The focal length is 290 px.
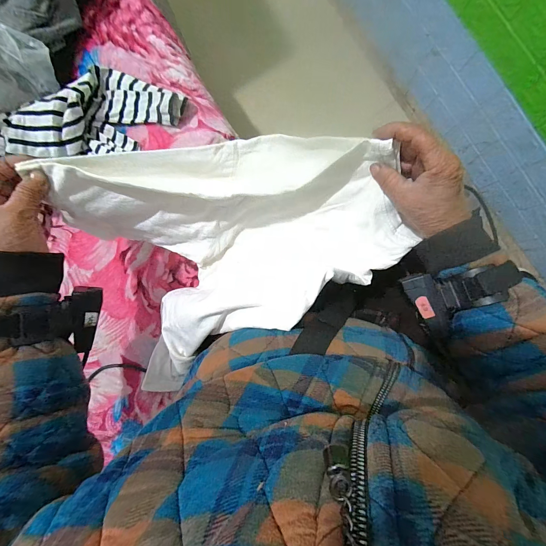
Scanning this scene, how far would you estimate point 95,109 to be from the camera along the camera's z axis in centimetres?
44.5

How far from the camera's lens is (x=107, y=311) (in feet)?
1.522

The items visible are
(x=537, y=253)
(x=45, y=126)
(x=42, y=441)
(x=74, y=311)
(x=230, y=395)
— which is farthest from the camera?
(x=537, y=253)

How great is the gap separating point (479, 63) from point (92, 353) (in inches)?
41.60

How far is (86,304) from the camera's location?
1.063 ft

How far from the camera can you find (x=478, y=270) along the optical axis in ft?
0.895

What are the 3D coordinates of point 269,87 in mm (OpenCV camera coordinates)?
(-12, -611, 942)

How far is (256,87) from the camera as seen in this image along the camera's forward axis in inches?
36.68

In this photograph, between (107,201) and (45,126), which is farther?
(45,126)

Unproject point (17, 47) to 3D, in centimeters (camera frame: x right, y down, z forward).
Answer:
(-35.0, -30.9, 39.1)

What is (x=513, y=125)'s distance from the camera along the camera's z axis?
2.371 ft

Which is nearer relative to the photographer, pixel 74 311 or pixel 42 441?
pixel 42 441

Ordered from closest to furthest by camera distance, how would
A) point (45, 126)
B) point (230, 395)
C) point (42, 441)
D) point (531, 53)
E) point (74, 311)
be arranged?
point (230, 395)
point (42, 441)
point (74, 311)
point (45, 126)
point (531, 53)

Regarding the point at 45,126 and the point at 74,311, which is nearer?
the point at 74,311

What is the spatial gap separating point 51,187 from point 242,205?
0.207m

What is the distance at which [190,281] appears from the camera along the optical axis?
0.470 metres

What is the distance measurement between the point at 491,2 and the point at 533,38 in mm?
121

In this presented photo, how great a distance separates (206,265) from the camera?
1.406 ft

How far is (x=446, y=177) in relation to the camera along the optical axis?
0.879ft

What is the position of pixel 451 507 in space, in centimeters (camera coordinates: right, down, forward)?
(7.1, 9.4, 11.4)

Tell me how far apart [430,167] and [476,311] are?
146 millimetres

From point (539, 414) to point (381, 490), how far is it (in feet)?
0.659

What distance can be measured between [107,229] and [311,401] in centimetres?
33.3
